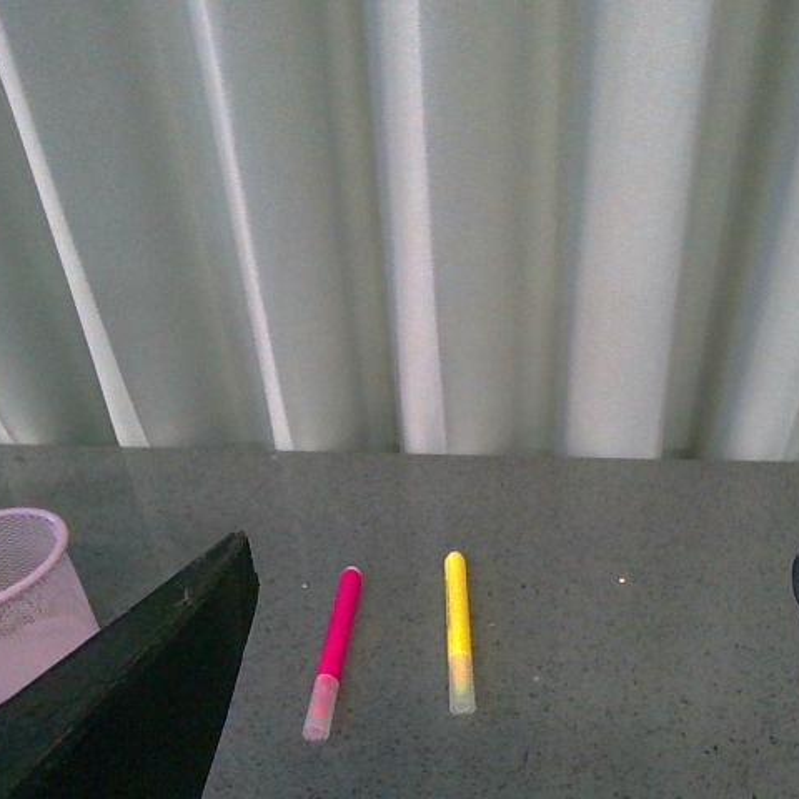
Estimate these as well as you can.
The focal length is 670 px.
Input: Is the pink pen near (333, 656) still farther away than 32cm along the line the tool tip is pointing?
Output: No
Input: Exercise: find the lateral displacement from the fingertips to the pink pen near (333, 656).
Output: Just about 9.2cm left.
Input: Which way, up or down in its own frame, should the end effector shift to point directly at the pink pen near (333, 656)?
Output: Move down.
